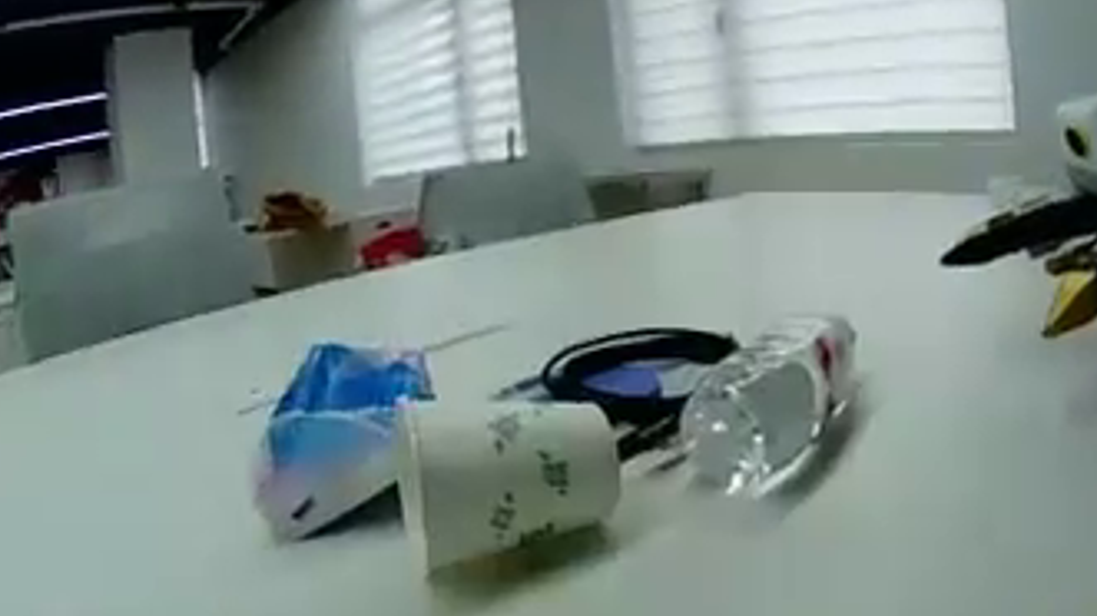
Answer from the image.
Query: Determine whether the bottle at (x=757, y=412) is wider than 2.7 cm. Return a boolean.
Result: true
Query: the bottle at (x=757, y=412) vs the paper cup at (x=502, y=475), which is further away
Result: the bottle
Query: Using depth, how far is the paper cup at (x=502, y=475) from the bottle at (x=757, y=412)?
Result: 11.9 cm
